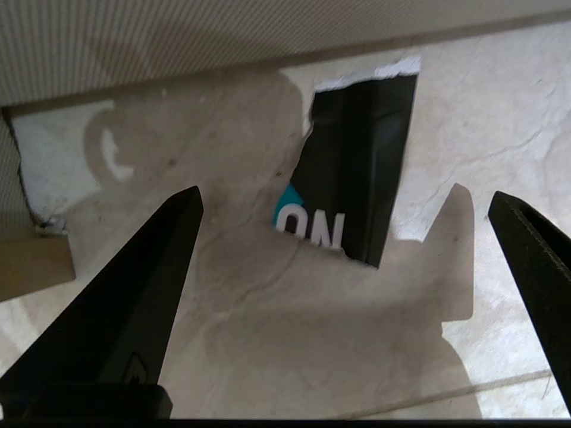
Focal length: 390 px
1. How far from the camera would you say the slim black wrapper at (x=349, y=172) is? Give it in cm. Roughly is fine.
Approximately 12 cm
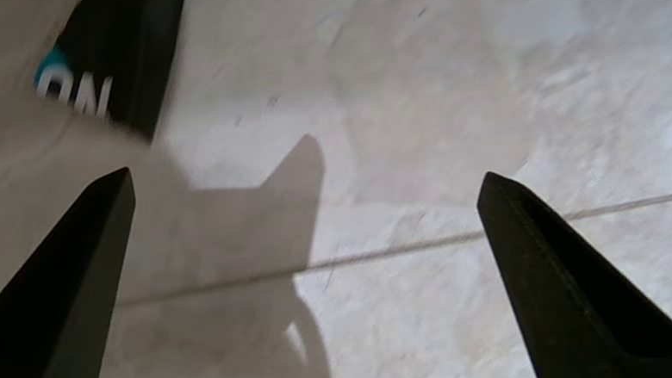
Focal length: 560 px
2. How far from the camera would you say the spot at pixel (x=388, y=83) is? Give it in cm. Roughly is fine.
Approximately 21 cm
